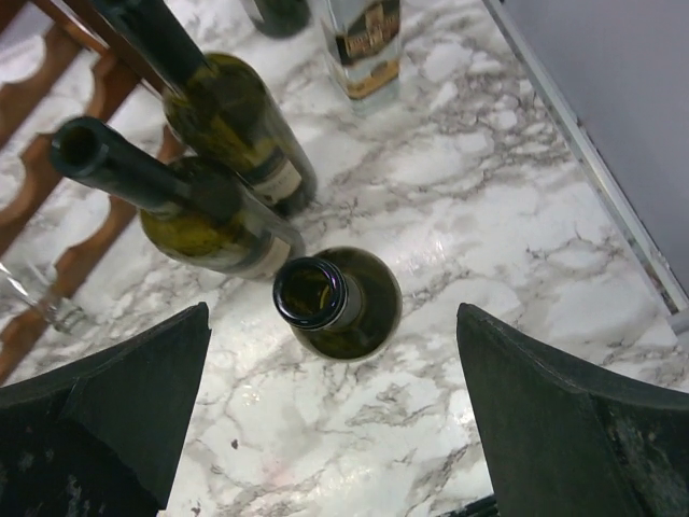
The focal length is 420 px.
Q1. point (202, 209) vs point (554, 82), which is further away
A1. My answer is point (554, 82).

Q2. Is it point (434, 189) or point (335, 279) that's closer to the camera?
A2. Looks like point (335, 279).

Q3. Report the depth value at point (298, 361).
A3. Its depth is about 448 mm.

Q4. What is the distance between the camera and point (453, 82)?
A4. Approximately 472 mm.

Q5. what depth is point (294, 129) at
A5. About 487 mm.

Q6. I want to know how far point (294, 129) is from point (335, 279).
A6. The distance is about 364 mm.

Q7. How far are point (434, 189) and point (298, 361) from each other?
A7. roughly 235 mm

Q8. How far off is point (453, 82) from point (202, 209)?
A8. About 342 mm, straight-line.

